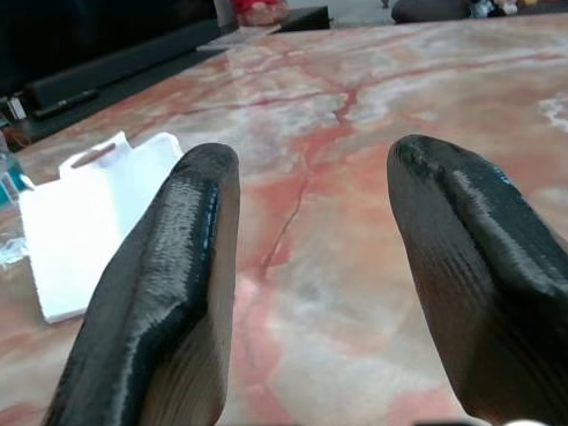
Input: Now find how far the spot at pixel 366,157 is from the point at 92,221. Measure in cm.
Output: 19.8
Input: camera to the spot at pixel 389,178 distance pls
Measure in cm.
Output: 10.6
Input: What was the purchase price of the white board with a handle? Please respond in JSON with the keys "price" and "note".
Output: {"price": null, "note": "The purchase price cannot be determined from the photo."}
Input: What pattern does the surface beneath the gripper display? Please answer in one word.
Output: Marble
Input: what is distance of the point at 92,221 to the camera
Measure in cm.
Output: 27.6
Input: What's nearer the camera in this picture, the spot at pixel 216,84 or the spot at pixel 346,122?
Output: spot at pixel 346,122
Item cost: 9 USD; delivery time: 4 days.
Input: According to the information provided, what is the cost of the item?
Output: The item costs 9 USD.
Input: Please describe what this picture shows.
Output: Two dark gripper fingers extend over a reddish, marble-patterned surface, with a white board with a handle lying to the left and various items in the background.
